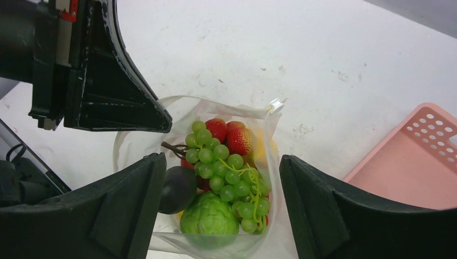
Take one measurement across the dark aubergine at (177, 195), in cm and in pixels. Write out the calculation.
Real size ≈ 4.6 cm
Edge pixels: (174, 213), (184, 167)
Apparent size = sqrt((184 - 174)^2 + (213 - 167)^2) = 47 px
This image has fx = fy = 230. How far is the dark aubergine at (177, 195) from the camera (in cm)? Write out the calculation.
Distance = focal length * real size / apparent size = 230 * 4.6 / 47 = 22.5 cm
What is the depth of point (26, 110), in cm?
50.9
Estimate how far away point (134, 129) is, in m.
0.206
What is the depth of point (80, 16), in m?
0.143
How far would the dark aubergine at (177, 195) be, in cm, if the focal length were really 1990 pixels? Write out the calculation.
Distance = focal length * real size / apparent size = 1990 * 4.6 / 47 = 194.8 cm
